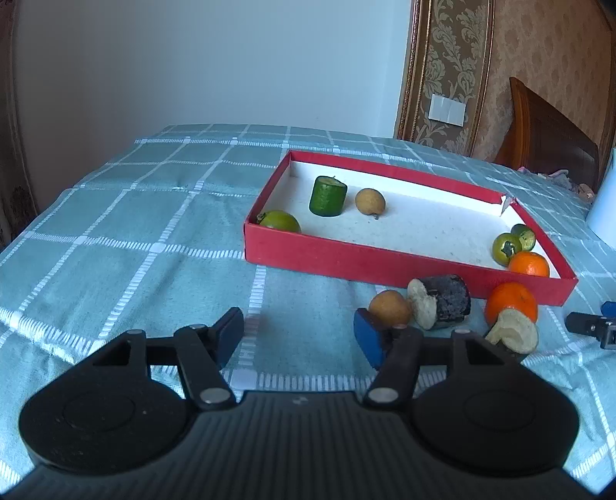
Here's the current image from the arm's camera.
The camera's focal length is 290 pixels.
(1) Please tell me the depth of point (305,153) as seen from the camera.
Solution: roughly 0.343 m
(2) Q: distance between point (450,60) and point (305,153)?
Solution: roughly 0.803 m
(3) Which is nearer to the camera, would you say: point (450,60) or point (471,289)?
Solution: point (471,289)
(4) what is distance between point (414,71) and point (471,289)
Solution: roughly 0.798 m
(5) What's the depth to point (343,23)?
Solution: roughly 0.664 m
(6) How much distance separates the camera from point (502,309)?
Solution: roughly 0.159 m
